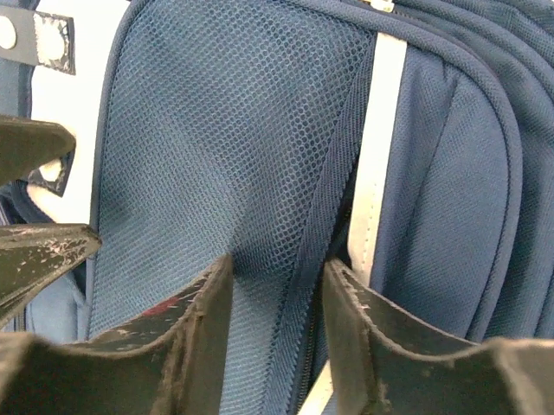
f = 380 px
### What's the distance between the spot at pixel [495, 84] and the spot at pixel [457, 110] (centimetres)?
about 1.2 cm

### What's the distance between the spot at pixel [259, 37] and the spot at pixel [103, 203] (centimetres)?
about 10.2 cm

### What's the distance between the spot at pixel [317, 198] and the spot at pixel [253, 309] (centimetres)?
about 4.5 cm

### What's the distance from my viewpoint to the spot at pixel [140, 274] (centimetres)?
about 16.3 cm

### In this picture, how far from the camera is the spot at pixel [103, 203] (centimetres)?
about 16.8 cm

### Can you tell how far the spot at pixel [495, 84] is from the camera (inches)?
about 4.0 in

